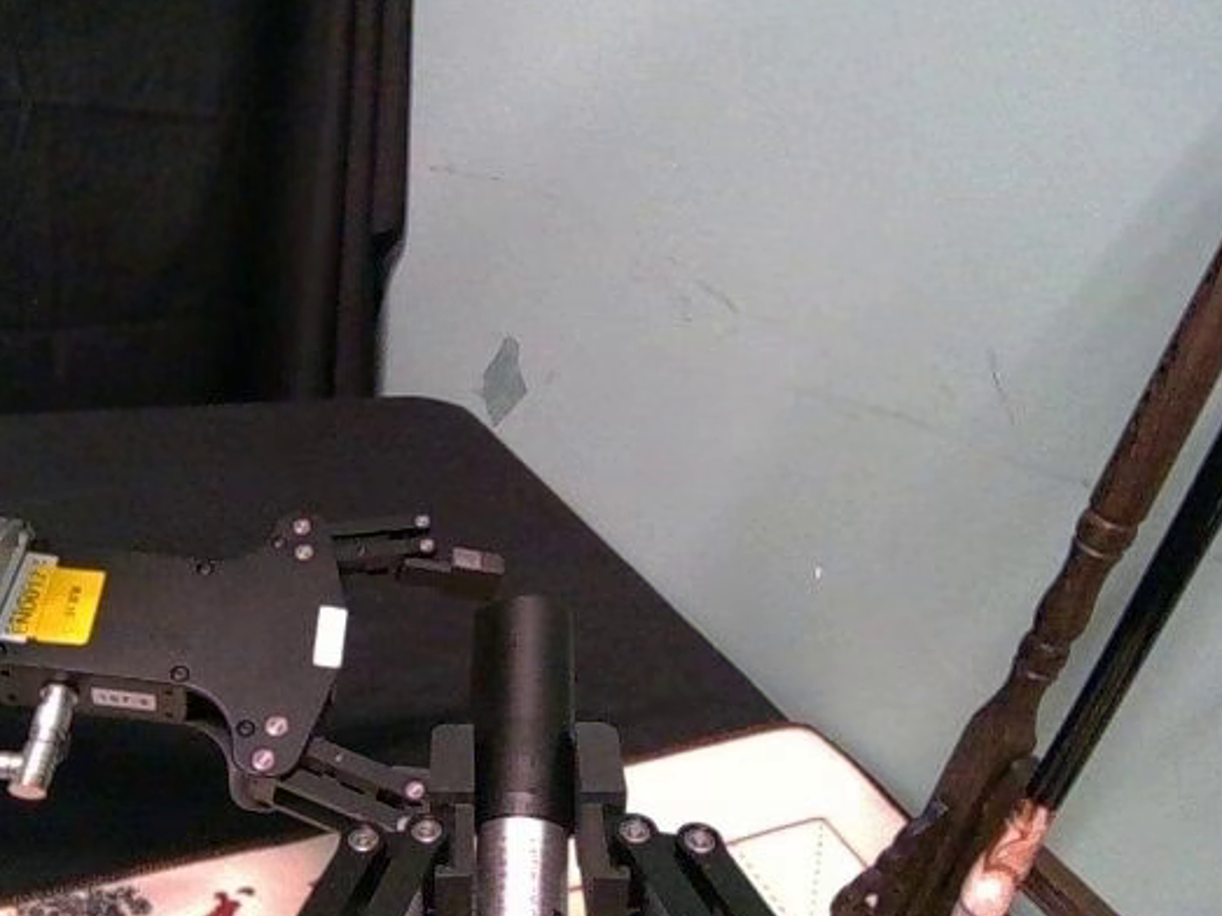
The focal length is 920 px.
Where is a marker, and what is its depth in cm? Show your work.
Location: (526, 711)
Edge pixels: (476, 768), (574, 769)
Size in pixels = sqrt((574 - 476)**2 + (769 - 768)**2) = 98 px
Actual size ~ 1.7 cm
Depth = focal length * actual size / size in pixels = 920 * 1.7 / 98 = 16.0 cm
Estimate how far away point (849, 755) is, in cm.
45.0
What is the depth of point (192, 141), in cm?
80.8
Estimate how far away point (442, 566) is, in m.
0.316
